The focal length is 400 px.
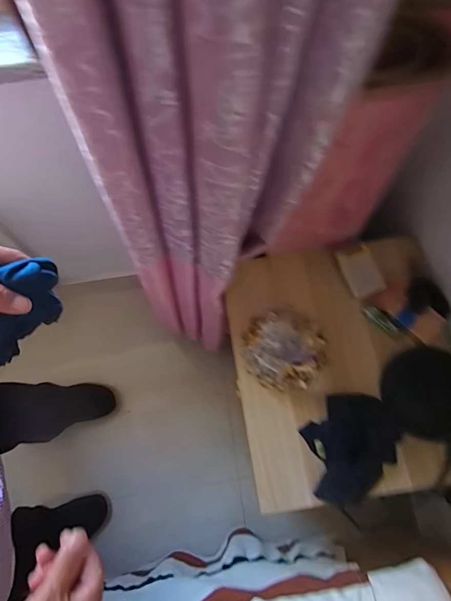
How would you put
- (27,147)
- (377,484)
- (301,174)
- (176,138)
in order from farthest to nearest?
(27,147) > (377,484) > (301,174) > (176,138)

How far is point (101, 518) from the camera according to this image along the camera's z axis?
0.93 m

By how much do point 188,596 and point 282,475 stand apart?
0.26 meters

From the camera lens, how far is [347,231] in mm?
652

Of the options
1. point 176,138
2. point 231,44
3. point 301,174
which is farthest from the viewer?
point 301,174

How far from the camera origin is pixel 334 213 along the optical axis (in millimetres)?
595

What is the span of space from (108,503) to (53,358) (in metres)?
0.52

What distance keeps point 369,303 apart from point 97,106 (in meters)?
0.50

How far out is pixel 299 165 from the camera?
43.1 cm

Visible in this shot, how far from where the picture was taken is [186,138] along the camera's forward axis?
37.4 centimetres

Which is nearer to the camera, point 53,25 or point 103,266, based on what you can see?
point 53,25

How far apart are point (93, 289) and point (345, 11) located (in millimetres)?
932

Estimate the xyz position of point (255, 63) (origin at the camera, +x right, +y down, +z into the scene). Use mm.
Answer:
(20, -159, 267)

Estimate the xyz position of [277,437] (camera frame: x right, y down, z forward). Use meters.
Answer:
(0.084, 0.223, 0.646)

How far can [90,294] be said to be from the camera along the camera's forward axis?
3.784 ft

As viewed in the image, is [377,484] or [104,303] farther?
[104,303]

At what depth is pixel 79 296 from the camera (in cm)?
114.7

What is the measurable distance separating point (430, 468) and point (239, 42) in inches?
23.63

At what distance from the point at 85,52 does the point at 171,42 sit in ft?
0.20

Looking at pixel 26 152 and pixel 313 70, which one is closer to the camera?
pixel 313 70

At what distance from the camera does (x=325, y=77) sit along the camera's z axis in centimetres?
32.9

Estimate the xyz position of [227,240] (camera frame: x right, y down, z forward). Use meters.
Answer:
(0.003, -0.074, 0.490)

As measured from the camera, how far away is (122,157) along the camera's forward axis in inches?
15.22
